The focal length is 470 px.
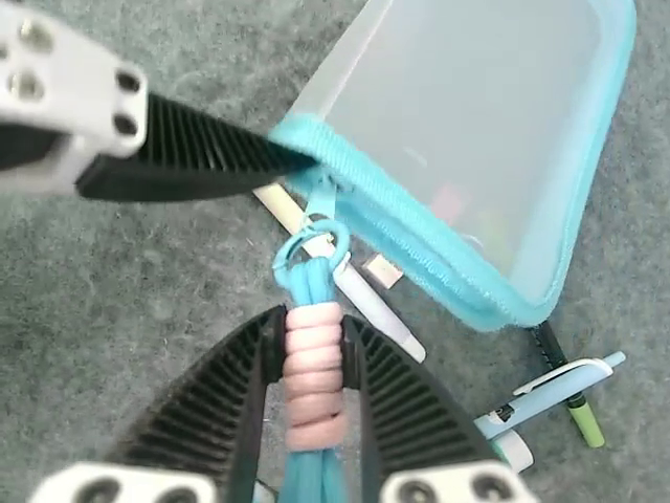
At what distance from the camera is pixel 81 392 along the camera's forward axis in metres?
0.226

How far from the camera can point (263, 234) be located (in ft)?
0.786

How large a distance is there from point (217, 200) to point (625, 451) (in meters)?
0.259

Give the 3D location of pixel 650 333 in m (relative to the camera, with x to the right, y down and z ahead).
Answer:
(0.172, 0.046, 0.266)

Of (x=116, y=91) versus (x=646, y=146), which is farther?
(x=646, y=146)

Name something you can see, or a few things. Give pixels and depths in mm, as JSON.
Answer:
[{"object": "cream stick", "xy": [274, 201], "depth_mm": 236}, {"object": "blue-and-white pen", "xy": [555, 379], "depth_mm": 245}, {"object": "green-tipped pen", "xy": [581, 417], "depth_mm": 253}, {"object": "white pen", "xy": [382, 314], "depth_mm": 237}]

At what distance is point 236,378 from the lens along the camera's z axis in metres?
0.103

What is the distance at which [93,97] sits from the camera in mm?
95

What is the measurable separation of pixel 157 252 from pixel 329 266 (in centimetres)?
12.8

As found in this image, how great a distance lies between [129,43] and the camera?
0.773ft

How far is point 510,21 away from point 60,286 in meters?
0.266

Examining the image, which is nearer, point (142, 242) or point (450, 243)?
point (450, 243)

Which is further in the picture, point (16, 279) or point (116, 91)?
point (16, 279)

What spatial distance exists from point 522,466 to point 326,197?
0.177m

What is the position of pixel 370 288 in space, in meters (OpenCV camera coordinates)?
(0.013, 0.019, 0.241)

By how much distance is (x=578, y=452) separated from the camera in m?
0.257

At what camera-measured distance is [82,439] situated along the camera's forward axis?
8.84 inches

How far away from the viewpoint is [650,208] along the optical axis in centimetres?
27.1
